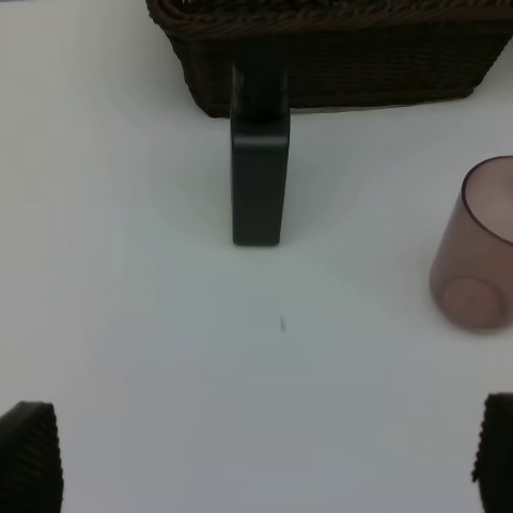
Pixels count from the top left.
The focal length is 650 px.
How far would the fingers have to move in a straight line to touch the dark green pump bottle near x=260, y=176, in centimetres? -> about 27.3 centimetres
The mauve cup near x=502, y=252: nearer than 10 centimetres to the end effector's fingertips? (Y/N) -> N
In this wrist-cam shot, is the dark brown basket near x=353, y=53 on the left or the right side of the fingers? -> right
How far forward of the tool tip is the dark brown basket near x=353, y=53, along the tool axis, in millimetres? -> about 398 millimetres
